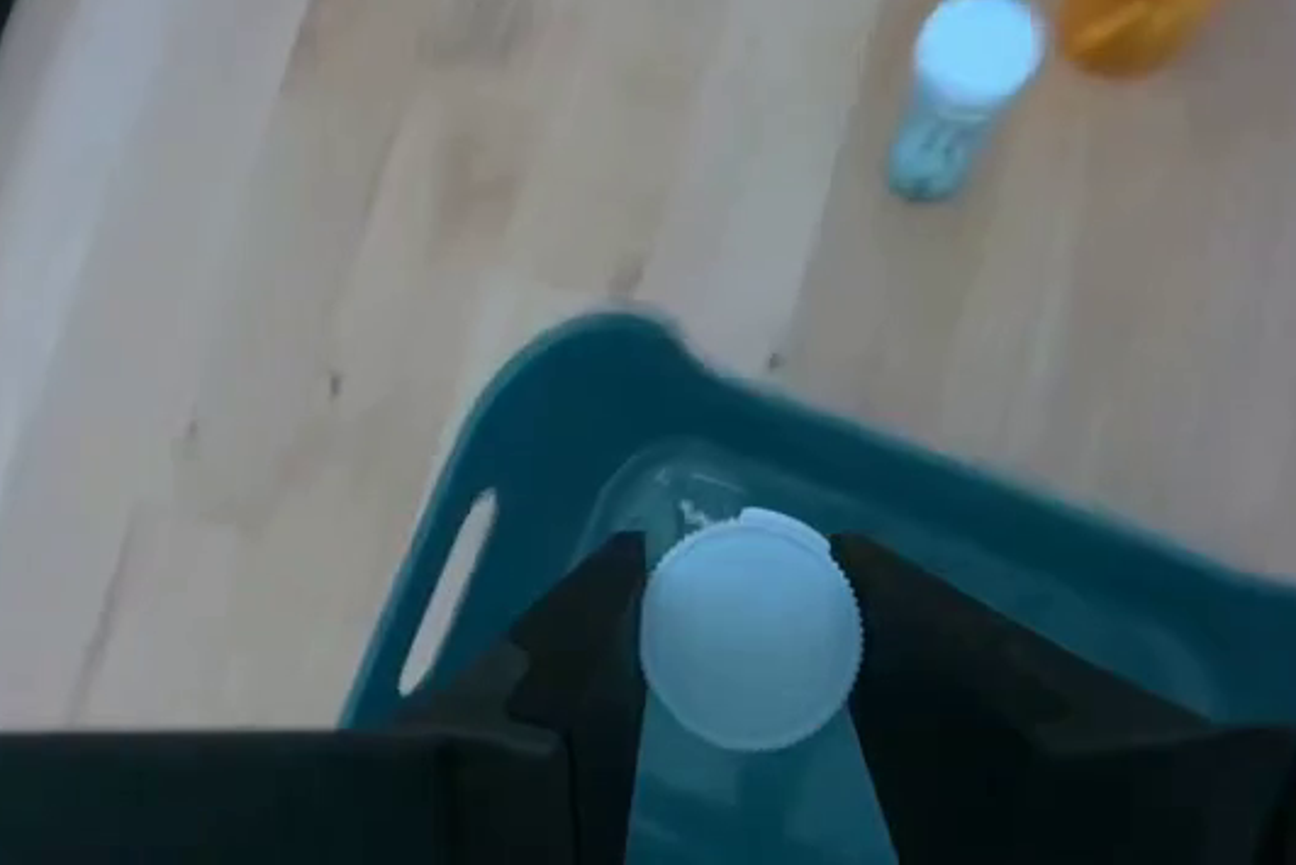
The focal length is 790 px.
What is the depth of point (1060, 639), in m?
0.213
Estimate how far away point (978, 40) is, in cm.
17.4
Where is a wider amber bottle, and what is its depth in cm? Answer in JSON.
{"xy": [1129, 25], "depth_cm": 21.1}
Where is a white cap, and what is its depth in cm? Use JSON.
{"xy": [749, 629], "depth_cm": 9.2}
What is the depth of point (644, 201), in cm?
24.4
